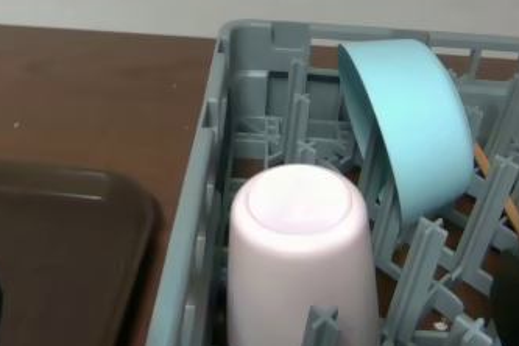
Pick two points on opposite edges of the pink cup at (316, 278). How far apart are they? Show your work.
True span ≈ 6.1 cm
Opposite edges: (228, 278), (374, 278)
Span in pixels = 374 - 228 = 146 px
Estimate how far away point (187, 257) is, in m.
0.190
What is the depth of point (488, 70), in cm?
41.1
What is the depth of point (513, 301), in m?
0.089
